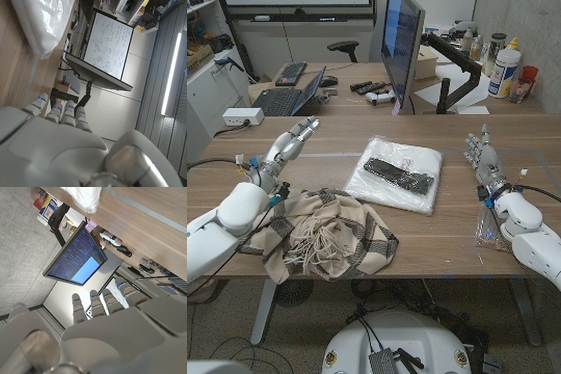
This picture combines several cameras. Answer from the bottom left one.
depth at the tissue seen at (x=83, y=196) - 30 cm
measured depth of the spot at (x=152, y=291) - 205 cm
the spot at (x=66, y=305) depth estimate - 242 cm
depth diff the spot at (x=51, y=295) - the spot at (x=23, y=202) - 154 cm
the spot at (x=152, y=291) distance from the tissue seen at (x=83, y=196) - 201 cm
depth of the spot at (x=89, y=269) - 106 cm
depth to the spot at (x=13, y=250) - 111 cm
